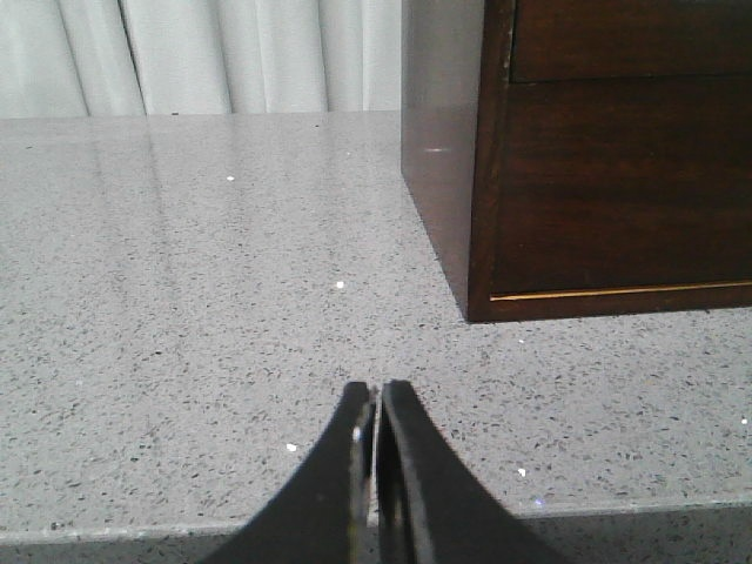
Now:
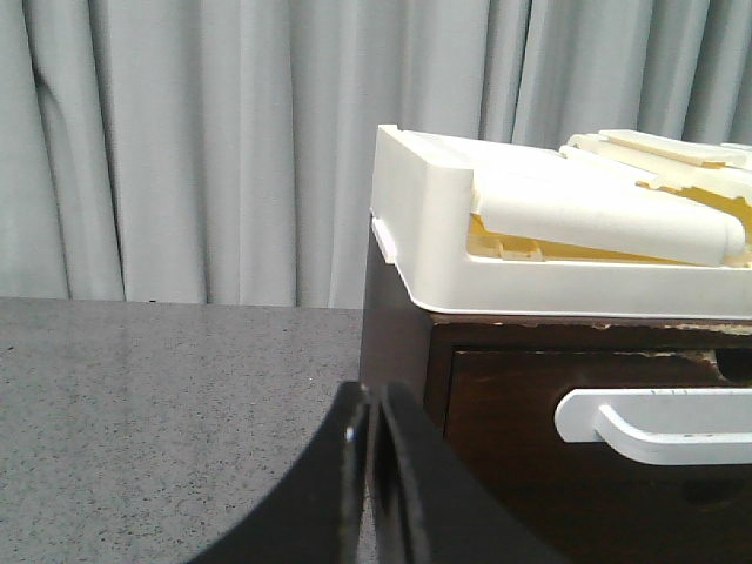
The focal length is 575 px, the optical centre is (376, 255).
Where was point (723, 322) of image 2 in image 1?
out of view
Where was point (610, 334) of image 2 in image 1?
out of view
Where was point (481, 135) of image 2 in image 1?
out of view
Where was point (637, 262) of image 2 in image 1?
out of view
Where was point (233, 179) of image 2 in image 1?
out of view
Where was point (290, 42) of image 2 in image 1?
out of view
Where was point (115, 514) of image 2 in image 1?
[145, 244]
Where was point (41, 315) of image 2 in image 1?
[60, 127]
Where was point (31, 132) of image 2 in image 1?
out of view
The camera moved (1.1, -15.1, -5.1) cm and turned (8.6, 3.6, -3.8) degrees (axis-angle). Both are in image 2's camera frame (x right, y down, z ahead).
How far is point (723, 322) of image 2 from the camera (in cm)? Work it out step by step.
Match in image 1: out of view, so can't triangulate
Depth by eye ~ 29.5 cm
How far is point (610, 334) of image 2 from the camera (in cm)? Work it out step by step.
Match in image 1: out of view, so can't triangulate
Depth by eye ~ 28.4 cm
